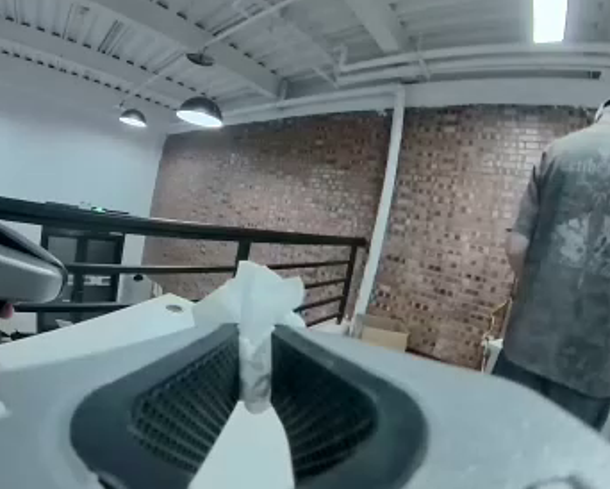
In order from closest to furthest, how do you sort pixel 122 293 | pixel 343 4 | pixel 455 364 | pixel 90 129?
pixel 343 4 → pixel 455 364 → pixel 90 129 → pixel 122 293

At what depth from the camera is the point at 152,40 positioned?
2.535 metres

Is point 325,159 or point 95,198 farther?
point 95,198

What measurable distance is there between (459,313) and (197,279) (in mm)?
3611

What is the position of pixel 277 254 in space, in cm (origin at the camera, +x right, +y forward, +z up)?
(-35.1, 349.9, -13.2)

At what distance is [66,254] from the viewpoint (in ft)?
15.328

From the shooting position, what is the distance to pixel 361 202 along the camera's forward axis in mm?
2868

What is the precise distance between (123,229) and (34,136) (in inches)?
213.67

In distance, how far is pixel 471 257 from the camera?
7.461ft

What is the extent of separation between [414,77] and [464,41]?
2.007ft

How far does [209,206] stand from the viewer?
437.7cm

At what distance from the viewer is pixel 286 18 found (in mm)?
1832

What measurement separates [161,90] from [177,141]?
1505 millimetres

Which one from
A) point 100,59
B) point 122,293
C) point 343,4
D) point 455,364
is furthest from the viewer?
point 122,293

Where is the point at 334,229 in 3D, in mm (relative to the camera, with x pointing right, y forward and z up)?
(330, 3046, 164)

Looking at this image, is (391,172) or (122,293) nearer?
(391,172)

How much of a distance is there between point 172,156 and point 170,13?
372.0cm

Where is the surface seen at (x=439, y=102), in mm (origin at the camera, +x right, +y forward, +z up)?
(1364, 2338, 1314)

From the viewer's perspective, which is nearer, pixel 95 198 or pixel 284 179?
pixel 284 179

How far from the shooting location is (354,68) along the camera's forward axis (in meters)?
2.232

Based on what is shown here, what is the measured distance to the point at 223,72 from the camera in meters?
3.404

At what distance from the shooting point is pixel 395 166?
252.1 centimetres

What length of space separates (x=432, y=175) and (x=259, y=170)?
228.7 centimetres
